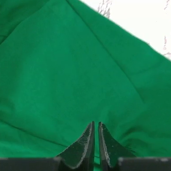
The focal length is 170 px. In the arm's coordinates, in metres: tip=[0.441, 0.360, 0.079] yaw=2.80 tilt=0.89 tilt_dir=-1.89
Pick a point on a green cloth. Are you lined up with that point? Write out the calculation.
Green cloth: at (47, 72)
Going straight down, the gripper lands at: (96, 127)
Error right in the picture ≈ -0.059 m
Error up in the picture ≈ 0.059 m
Picture right, in the arm's axes = (cos(yaw), sin(yaw)) = (cos(2.80), sin(2.80)) = (-0.942, 0.335)
Picture up, in the arm's axes = (-sin(yaw), cos(yaw)) = (-0.335, -0.942)
Move = error right × picture right + error up × picture up = -0.059 × (-0.942, 0.335) + 0.059 × (-0.335, -0.942) = (0.036, -0.075) m
Target = tip + move = (0.441, 0.360) + (0.036, -0.075) = (0.477, 0.285) m
Length of the move = √(0.036² + (-0.075)²) = 0.083 m
Lined up (within 0.02 m)? 0.083 ≥ 0.02, so no
